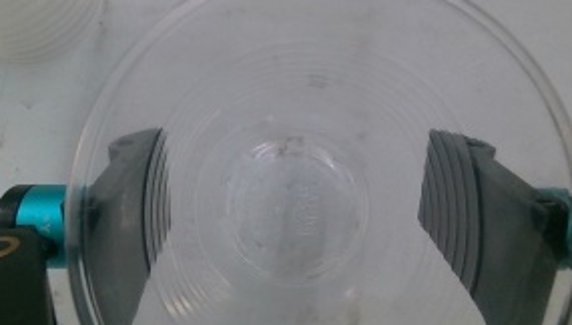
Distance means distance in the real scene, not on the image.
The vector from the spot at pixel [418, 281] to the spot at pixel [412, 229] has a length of 20 mm.
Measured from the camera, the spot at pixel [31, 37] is 167 mm away.
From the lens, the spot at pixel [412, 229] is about 176 mm away.
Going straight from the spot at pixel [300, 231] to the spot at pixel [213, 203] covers 36 mm.
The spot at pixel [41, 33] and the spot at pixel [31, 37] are 4 mm apart.
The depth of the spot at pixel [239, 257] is 171 mm.
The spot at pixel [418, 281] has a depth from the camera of 174 mm.
